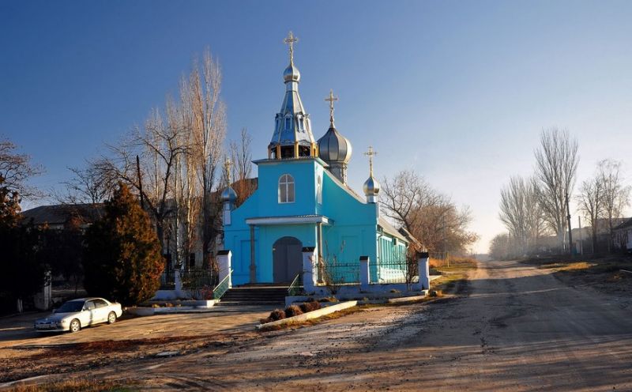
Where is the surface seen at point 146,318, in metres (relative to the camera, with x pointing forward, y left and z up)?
(22.53, 6.79, -4.89)

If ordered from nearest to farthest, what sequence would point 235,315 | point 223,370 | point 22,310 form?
point 223,370
point 235,315
point 22,310

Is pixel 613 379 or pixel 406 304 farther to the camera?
pixel 406 304

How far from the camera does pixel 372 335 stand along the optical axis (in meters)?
13.3

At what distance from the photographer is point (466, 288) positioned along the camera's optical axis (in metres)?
29.2

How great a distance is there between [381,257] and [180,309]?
14.9m

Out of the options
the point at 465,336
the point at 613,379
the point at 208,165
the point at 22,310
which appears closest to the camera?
the point at 613,379

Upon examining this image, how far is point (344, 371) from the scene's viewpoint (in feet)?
30.0

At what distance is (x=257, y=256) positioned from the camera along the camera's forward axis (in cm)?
3042

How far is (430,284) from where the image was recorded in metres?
32.9

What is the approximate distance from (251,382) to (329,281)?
52.1ft

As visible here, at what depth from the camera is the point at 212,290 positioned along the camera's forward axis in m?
25.9

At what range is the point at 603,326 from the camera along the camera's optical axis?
13242 mm

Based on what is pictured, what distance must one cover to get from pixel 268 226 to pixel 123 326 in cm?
1144

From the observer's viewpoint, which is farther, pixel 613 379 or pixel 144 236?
pixel 144 236

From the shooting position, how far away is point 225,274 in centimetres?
2712

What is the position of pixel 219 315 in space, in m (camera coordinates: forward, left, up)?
(21.75, 3.74, -4.63)

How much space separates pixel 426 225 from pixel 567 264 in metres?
28.3

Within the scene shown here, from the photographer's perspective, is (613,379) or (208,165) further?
(208,165)

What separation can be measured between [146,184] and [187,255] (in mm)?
5650

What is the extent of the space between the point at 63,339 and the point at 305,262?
34.2ft

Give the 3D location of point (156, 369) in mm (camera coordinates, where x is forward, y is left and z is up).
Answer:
(10422, 2966, -3215)

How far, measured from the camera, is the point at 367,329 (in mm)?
14766
